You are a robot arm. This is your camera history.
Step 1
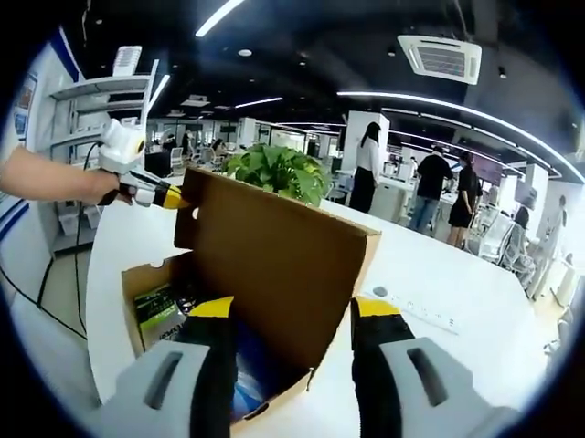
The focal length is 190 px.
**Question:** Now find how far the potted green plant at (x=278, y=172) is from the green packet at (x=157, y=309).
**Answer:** The distance is about 0.498 meters.

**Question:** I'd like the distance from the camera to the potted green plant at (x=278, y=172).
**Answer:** It's 0.593 meters away.

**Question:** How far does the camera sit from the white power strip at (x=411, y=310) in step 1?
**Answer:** Depth: 0.340 meters.

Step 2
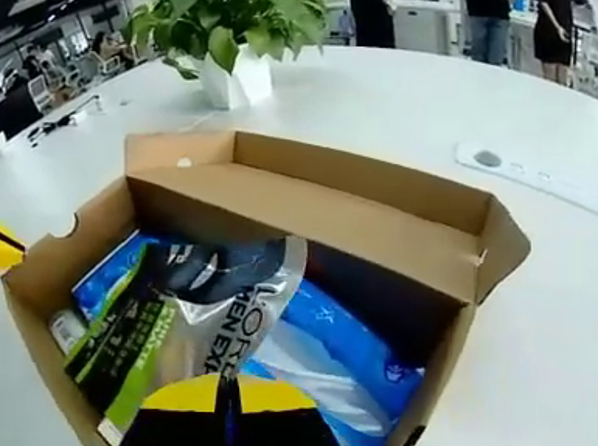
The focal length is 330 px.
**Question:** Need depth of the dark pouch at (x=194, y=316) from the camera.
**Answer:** I'd say 0.137 meters.

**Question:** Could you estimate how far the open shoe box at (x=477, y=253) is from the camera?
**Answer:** Depth: 0.210 meters.

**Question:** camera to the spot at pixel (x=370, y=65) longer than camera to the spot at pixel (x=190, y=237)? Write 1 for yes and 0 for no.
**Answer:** 1

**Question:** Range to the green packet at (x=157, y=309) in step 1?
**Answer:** 0.224 meters or so.

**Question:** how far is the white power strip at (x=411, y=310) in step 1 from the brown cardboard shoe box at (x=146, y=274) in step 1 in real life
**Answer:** Close to 0.550 meters.

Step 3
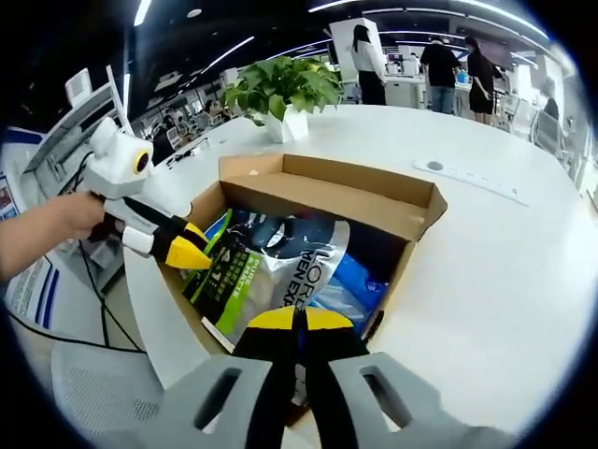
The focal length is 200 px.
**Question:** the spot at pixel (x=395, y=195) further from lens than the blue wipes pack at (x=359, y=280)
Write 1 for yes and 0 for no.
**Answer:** 1

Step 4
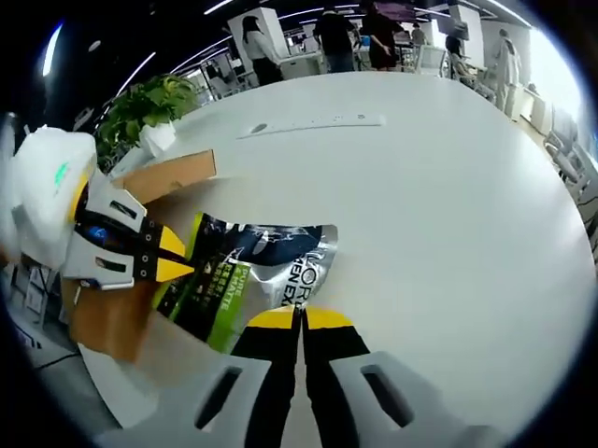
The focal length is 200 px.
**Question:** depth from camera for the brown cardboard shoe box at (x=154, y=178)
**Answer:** Depth: 0.166 meters.

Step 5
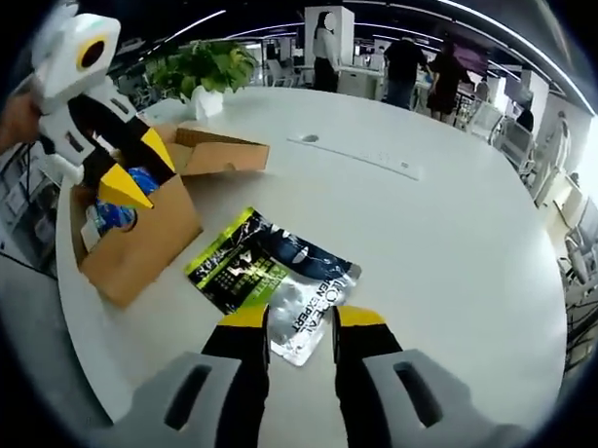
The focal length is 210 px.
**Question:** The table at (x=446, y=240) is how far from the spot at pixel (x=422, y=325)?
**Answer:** I get 0.134 meters.

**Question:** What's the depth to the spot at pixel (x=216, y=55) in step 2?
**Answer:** About 0.436 meters from the camera.

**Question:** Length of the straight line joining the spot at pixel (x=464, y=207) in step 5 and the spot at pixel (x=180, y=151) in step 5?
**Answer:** Around 0.560 meters, point to point.

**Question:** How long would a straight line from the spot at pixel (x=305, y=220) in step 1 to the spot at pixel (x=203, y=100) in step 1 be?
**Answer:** It comes to 6.493 meters.

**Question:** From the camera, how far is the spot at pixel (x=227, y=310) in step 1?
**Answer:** Roughly 0.088 meters from the viewpoint.

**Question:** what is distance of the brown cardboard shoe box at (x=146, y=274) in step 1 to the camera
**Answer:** Somewhere near 0.259 meters.

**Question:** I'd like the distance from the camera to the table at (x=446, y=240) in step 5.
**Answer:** Approximately 0.233 meters.

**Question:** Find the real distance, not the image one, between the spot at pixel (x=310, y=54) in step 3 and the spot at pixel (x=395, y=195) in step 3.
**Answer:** About 6.359 meters, straight-line.

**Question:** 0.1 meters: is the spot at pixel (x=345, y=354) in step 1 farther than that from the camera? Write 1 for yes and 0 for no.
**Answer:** 1

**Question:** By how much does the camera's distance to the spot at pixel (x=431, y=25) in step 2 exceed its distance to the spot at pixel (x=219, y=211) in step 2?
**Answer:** Just about 2.125 meters.

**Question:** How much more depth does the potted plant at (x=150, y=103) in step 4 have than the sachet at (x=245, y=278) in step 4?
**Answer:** It's 0.245 meters farther away.

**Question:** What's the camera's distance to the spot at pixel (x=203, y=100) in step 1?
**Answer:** Depth: 4.779 meters.

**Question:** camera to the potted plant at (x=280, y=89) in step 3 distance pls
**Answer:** 0.469 meters from the camera.

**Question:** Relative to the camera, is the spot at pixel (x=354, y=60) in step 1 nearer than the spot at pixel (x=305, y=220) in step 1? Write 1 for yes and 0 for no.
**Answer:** 0

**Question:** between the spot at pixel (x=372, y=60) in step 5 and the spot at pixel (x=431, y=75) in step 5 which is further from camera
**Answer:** The spot at pixel (x=372, y=60) in step 5 is further.

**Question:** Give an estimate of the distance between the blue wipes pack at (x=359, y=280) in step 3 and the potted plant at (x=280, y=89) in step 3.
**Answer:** The distance is about 0.536 meters.

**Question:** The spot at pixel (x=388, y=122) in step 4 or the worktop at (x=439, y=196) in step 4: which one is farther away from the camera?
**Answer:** Looks like the spot at pixel (x=388, y=122) in step 4.

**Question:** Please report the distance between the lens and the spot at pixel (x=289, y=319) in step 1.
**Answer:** Close to 0.180 meters.

